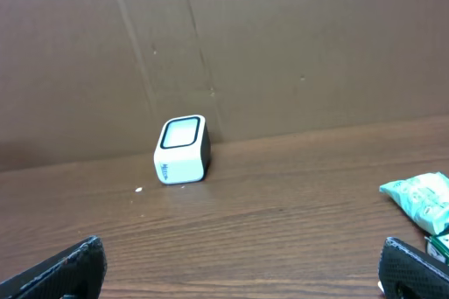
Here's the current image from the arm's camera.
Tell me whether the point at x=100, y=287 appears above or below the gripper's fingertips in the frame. Below.
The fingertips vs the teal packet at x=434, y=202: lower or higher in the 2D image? Lower.
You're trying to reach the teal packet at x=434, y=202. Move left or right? Right!
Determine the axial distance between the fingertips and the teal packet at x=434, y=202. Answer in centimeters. Approx. 17.7 centimeters.
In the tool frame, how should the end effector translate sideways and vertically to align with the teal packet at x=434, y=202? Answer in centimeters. 20.4 centimeters right, 10.4 centimeters down.
